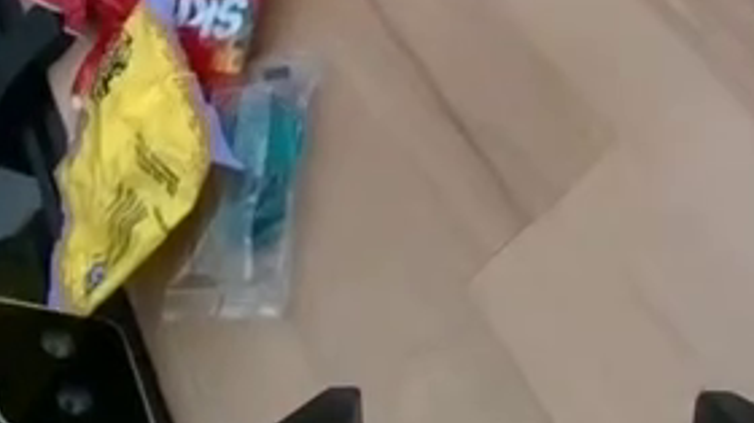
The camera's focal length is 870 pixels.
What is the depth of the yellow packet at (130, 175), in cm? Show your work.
Physical span ≈ 7.8 cm
Endpoints: (76, 311), (180, 51)
Span in pixels = sqrt((180 - 76)^2 + (311 - 51)^2) = 280 px
Depth = focal length * physical span / span in pixels = 870 * 7.8 / 280 = 24.2 cm
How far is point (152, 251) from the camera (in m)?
0.242
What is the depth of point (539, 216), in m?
0.193
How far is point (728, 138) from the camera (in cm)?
17.5
